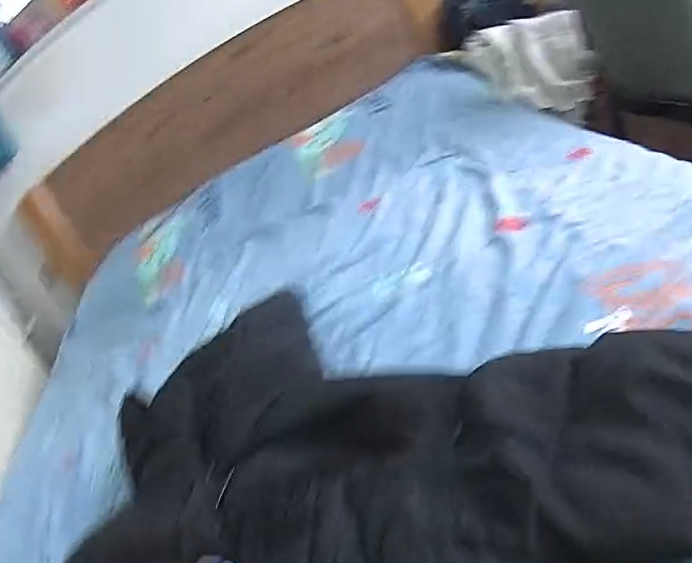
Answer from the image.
Which of these is closer to the viewer: the coat seen at <396, 556> or the grey chair seen at <652, 36>? Answer: coat
the camera and pixel <506, 56> more than 2000 millimeters apart? Yes or no? Answer: No.
In terms of depth, which comes first from the camera: pixel <546, 316> or pixel <36, 215>? Answer: pixel <546, 316>
depth from camera for pixel <459, 456>
In millimetres, please. Just the number. Answer: 382
